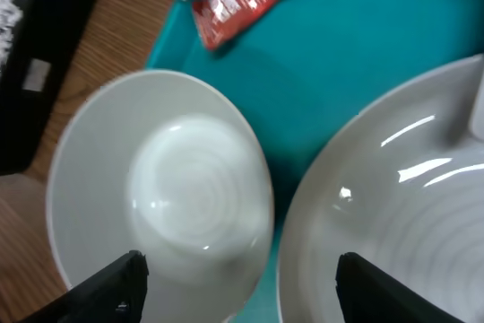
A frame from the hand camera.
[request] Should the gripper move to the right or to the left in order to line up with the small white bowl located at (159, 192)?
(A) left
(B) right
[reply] A
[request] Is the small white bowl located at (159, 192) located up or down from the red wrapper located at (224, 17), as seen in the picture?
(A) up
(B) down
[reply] B
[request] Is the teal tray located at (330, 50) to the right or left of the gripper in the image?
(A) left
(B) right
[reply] B
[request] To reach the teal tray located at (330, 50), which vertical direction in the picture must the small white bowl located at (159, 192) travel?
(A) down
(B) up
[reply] B
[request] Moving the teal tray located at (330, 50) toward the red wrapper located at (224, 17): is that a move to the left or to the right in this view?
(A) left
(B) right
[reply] A
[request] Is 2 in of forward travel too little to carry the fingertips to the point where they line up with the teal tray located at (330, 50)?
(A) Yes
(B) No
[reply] A
